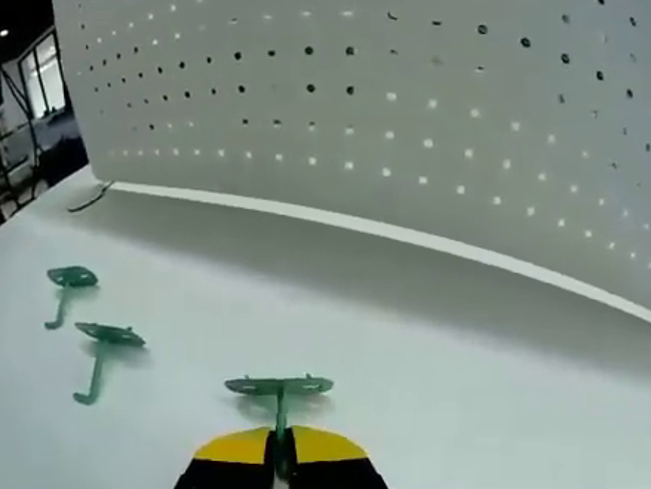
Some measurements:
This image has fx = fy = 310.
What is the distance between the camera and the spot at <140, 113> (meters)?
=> about 0.234 m
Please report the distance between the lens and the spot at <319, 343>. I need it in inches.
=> about 6.0 in
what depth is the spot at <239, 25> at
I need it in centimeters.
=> about 16.7 cm
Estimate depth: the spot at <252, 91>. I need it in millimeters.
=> about 196 mm
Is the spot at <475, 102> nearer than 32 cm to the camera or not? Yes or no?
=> yes
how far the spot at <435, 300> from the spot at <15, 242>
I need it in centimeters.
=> about 42.9 cm
